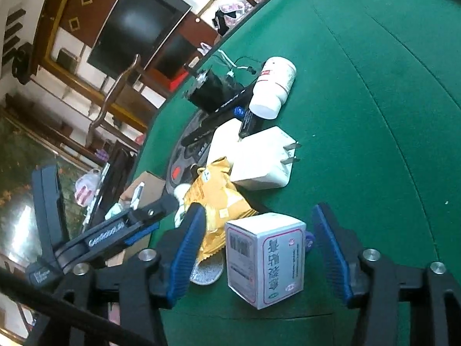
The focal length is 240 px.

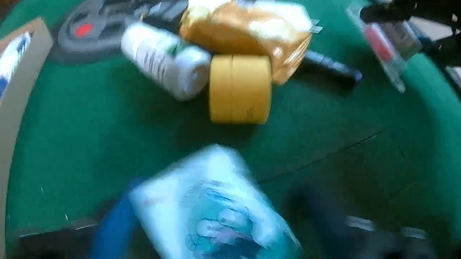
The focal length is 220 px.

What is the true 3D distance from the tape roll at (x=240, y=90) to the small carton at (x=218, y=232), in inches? 2.8 inches
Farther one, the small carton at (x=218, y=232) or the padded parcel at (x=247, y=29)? The padded parcel
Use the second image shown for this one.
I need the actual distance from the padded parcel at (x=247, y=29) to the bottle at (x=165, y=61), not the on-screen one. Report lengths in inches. 2.1 inches
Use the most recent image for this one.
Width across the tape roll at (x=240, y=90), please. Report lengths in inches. 1.3 inches
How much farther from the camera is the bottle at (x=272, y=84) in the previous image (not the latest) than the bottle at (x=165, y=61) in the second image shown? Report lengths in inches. 3.4 inches
